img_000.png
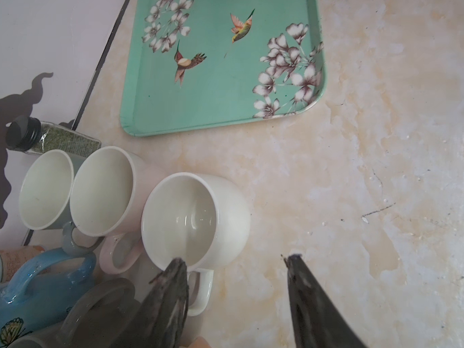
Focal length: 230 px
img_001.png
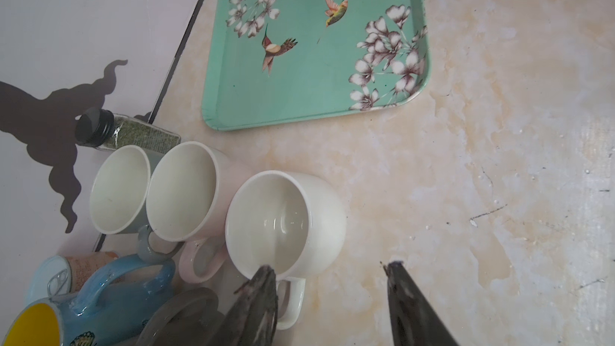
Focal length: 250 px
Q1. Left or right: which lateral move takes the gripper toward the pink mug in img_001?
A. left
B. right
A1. A

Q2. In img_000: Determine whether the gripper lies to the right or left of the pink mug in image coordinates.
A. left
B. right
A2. B

